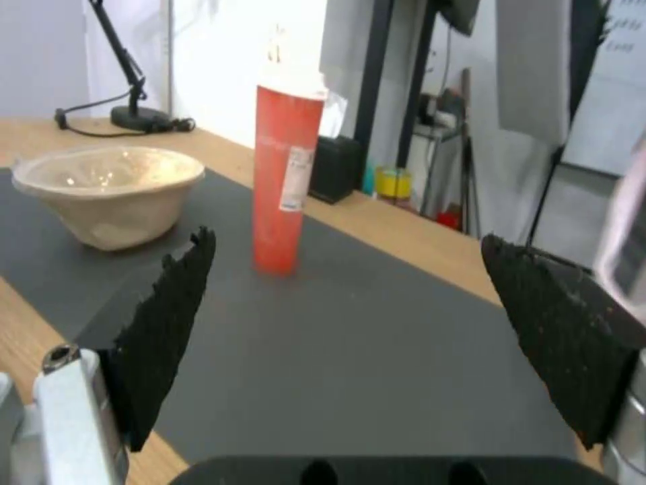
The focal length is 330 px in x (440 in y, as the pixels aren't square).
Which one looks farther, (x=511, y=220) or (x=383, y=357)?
(x=511, y=220)

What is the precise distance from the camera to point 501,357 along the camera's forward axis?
37.6 centimetres

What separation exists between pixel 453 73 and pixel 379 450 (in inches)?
104.22

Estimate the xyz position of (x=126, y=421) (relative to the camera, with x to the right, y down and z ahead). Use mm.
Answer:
(-45, 31, 74)

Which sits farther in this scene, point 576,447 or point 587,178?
point 587,178

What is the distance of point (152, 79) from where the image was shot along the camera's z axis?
104.3cm

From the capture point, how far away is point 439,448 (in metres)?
0.269

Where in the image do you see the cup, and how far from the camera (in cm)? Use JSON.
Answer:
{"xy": [284, 178], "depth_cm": 36.7}

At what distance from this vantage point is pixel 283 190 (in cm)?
37.3

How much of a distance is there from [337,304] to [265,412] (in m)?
0.150

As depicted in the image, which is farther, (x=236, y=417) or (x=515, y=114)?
(x=515, y=114)

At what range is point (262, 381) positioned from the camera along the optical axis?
28.6cm

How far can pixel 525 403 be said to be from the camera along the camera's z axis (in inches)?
12.89

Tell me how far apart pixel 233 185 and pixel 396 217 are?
317mm

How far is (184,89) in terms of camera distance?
3.289ft

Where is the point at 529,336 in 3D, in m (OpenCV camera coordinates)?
(0.062, 0.022, 0.098)

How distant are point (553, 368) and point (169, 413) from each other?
0.823 feet

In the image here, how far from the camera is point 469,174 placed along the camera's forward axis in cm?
246.6
